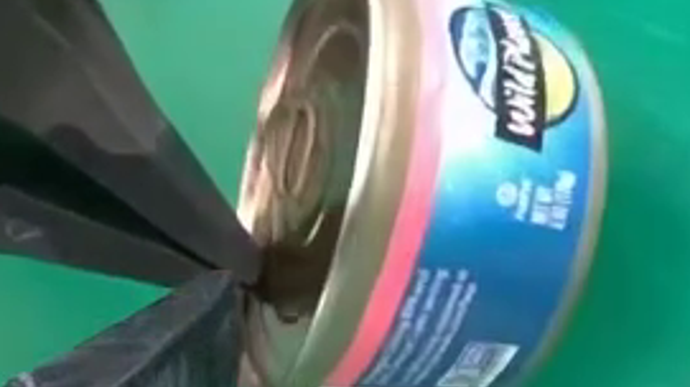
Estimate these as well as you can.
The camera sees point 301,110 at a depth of 6.4 in.
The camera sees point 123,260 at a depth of 6.5 in.
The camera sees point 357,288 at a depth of 4.9 in.
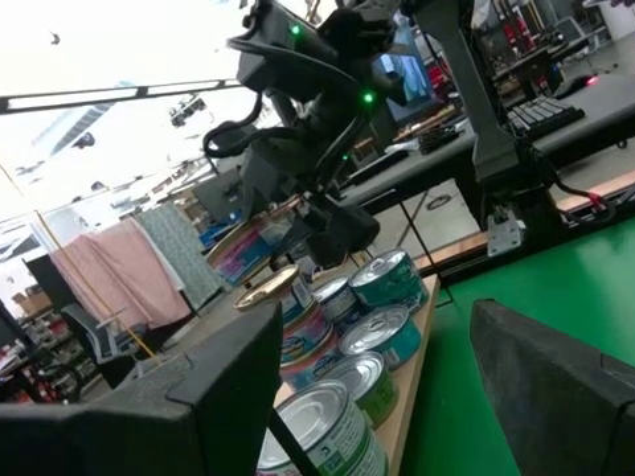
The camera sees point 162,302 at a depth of 219.6 in.
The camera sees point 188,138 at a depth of 210.3 in.
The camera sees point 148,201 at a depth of 217.6 in.
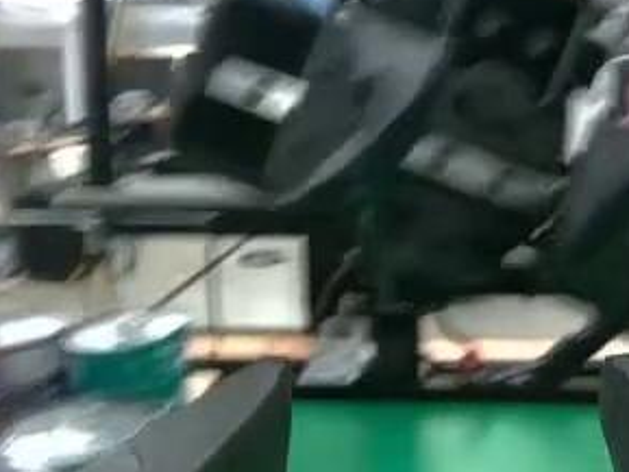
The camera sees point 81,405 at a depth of 18.7 in.
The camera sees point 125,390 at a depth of 19.5 in.
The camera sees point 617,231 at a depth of 7.0 in.
